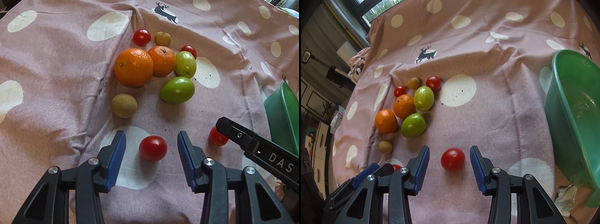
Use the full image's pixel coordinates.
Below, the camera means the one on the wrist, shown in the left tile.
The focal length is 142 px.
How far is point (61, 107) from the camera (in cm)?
11.5
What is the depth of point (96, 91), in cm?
12.2
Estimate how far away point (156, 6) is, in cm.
29.2
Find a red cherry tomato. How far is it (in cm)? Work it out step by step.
Location: (153, 148)
Edge pixels: (138, 148), (167, 148)
Size in pixels = 167 - 138 = 29 px
True size: about 2.7 cm
Depth = focal length * true size / size in pixels = 142 * 2.7 / 29 = 13.2 cm
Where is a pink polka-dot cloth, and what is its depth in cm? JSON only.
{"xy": [49, 59], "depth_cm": 14.5}
